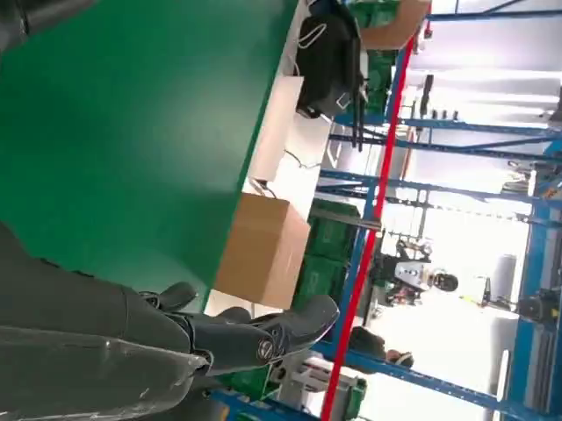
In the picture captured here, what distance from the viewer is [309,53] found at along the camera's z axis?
3.224ft

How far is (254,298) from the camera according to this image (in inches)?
28.34

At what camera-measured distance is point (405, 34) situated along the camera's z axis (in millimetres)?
1364

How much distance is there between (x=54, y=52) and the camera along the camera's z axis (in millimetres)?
373

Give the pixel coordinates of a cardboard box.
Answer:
(262, 250)

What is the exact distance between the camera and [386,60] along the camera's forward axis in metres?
2.93

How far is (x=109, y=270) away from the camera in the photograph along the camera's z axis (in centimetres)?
50.9

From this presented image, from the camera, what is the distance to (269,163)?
0.89m
